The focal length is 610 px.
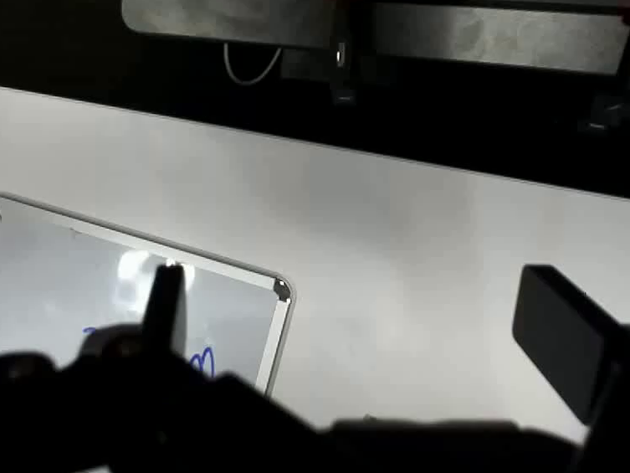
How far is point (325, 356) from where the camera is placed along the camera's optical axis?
0.601m

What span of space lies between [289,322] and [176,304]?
18.56 inches

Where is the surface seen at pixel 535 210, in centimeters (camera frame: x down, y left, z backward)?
(-2.3, -19.1, -56.9)

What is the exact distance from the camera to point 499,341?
0.584 metres

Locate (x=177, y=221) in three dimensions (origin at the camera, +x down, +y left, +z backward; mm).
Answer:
(-15, 137, -599)

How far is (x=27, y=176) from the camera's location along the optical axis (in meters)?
0.606

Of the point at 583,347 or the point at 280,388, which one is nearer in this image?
the point at 583,347

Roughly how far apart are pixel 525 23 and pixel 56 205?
0.469 meters

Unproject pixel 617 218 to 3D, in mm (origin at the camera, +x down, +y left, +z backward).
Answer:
(-16, -255, -563)

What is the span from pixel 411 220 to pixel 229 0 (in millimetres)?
270

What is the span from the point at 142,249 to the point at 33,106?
18.8 centimetres

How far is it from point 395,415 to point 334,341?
0.088m

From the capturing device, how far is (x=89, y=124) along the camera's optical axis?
0.597m

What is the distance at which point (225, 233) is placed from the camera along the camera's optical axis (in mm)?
596

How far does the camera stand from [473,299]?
1.908ft

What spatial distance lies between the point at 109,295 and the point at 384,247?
0.279m

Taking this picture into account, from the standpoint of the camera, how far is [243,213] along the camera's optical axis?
23.35 inches

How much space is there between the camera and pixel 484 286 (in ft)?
1.901

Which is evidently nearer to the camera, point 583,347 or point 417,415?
point 583,347

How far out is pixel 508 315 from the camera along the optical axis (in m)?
0.580

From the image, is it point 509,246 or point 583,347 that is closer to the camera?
point 583,347
